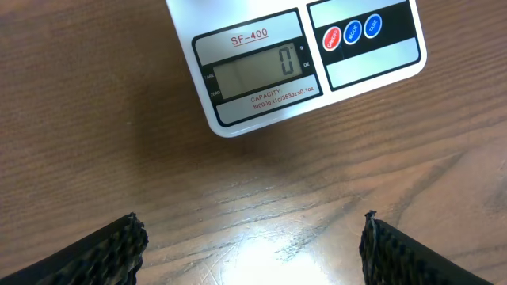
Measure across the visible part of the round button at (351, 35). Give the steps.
Real size ≈ 1.6 cm
Edge pixels: (348, 44), (357, 20)
Apparent size = √((357 − 348)² + (44 − 20)²) = 26 px
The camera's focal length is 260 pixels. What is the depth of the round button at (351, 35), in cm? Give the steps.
Depth = focal length × real size / apparent size = 260 × 1.6 / 26 = 16.0 cm
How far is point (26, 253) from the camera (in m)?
0.154
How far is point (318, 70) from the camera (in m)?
0.160
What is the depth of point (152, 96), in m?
0.165
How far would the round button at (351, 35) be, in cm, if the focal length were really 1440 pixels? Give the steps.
Depth = focal length × real size / apparent size = 1440 × 1.6 / 26 = 88.6 cm
